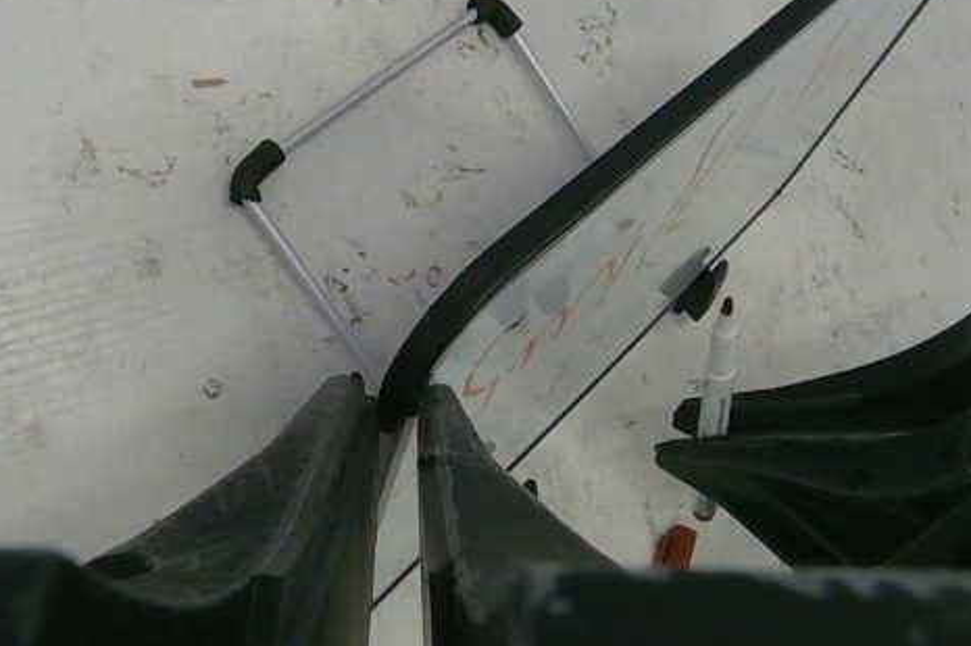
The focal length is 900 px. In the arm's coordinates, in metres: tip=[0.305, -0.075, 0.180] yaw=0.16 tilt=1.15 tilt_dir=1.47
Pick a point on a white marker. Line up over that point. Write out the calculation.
White marker: pixel (719, 359)
Spot straight below the gripper: (147, 434)
Gap right in the picture ≈ 0.221 m
Gap up in the picture ≈ 0.036 m
Picture right, in the arm's axes = (cos(yaw), sin(yaw)) = (cos(0.16), sin(0.16)) = (0.987, 0.159)
Picture up, in the arm's axes = (-sin(yaw), cos(yaw)) = (-0.159, 0.987)
Move = gap right × picture right + gap up × picture up = 0.221 × (0.987, 0.159) + 0.036 × (-0.159, 0.987) = (0.212, 0.071) m
New position = tip + move = (0.305, -0.075) + (0.212, 0.071) = (0.517, -0.004) m
Length of the move = √(0.212² + 0.071²) = 0.224 m
Lined up already (within 0.02 m)? 0.224 ≥ 0.02, so no
